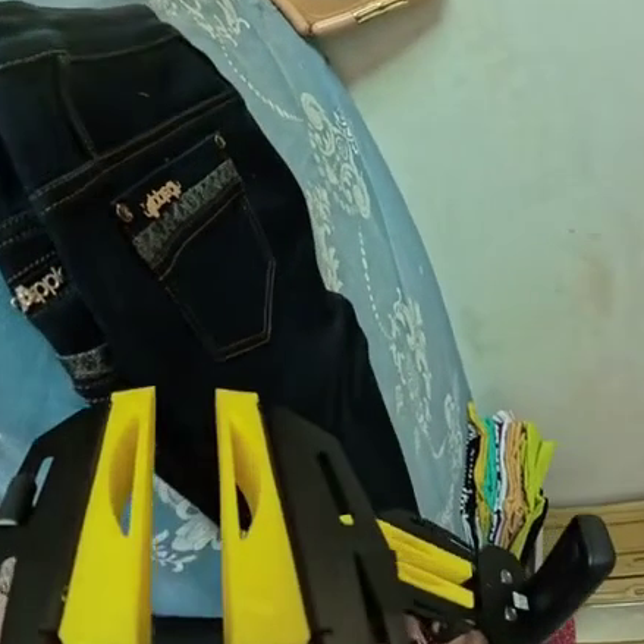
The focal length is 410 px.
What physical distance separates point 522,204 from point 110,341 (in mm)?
1358

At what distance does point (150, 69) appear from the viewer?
29.7 centimetres

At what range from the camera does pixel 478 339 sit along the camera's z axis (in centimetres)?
163.2

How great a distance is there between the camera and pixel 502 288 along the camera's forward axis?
58.00 inches

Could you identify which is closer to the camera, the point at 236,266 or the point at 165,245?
the point at 165,245

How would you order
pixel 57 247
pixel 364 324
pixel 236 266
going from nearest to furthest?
1. pixel 57 247
2. pixel 236 266
3. pixel 364 324

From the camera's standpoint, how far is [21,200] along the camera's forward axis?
19.5cm

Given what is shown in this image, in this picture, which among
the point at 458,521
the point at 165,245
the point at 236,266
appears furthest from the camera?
the point at 458,521

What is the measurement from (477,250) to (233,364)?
1262 mm

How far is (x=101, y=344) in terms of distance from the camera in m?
0.225

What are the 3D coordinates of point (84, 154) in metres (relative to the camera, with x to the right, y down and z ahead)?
(-0.133, -0.109, 0.214)

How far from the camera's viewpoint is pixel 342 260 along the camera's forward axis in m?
0.734

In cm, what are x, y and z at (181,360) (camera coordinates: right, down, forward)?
(-9.8, 2.5, 27.9)

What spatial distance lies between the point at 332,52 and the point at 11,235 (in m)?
1.187

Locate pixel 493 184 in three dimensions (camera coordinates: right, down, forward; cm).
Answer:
(54.7, -43.2, 125.6)

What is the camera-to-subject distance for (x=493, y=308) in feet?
5.024

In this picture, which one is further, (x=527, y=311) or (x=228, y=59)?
(x=527, y=311)

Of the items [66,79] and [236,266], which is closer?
[66,79]

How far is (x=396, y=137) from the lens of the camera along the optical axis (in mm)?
1232

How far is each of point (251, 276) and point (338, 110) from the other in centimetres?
79.2

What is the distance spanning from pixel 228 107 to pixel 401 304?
0.705 metres

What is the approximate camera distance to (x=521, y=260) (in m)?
1.390

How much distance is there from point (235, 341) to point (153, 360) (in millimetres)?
102
